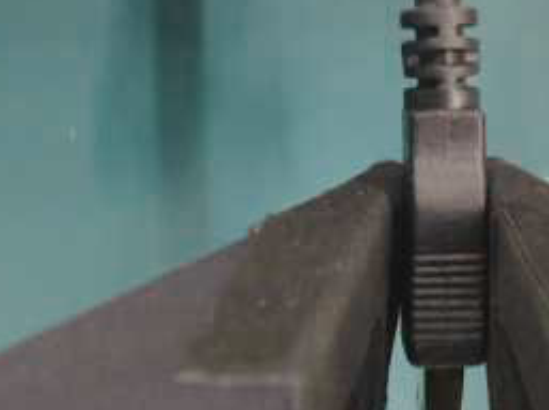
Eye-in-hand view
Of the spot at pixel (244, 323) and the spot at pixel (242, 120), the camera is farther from the spot at pixel (242, 120).
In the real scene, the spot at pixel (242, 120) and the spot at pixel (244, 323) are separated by 0.10 m, point to point.
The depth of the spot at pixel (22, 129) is 0.19 m.
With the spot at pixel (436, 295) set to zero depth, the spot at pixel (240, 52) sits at 0.04 m.
